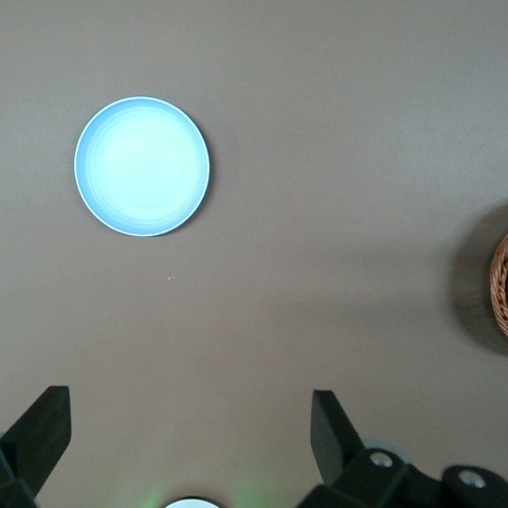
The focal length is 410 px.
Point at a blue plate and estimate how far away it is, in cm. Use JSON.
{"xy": [142, 158], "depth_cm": 61.1}
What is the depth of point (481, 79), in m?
0.574
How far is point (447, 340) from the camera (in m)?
0.637
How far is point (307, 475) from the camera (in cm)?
68.6
